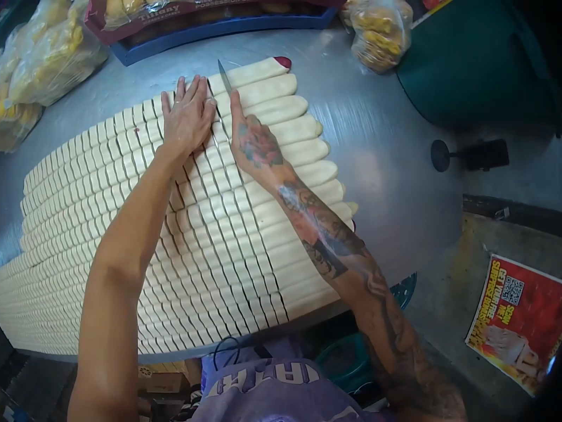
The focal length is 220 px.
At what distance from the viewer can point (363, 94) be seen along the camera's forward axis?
1.637 ft

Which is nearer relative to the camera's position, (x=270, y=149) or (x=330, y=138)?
(x=270, y=149)

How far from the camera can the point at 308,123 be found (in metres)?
0.460

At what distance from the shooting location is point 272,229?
48.1 cm

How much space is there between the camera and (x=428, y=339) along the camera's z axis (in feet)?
2.777

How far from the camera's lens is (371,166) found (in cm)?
53.8

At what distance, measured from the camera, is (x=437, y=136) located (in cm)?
57.7

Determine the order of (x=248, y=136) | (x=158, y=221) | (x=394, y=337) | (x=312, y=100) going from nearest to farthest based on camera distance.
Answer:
(x=394, y=337) → (x=158, y=221) → (x=248, y=136) → (x=312, y=100)

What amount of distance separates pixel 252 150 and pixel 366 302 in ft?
0.951

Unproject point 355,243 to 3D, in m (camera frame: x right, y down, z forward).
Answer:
(0.116, 0.049, 0.316)

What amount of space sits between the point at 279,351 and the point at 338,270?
0.351 m

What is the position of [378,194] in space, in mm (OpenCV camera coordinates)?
(272, -44, 555)

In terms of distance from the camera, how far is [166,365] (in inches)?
47.66

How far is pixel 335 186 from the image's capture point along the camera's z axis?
49.3cm

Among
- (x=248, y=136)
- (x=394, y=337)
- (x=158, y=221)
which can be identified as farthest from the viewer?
(x=248, y=136)

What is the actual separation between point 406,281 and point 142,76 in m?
1.397

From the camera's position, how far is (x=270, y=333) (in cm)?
55.5

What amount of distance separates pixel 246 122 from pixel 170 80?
0.798ft

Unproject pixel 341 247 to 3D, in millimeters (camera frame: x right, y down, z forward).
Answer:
(90, 54, 311)

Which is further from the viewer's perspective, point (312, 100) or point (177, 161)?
point (312, 100)

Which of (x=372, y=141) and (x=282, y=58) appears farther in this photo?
(x=372, y=141)

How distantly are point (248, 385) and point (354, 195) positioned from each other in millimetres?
476

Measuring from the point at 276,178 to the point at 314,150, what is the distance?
17.7 centimetres
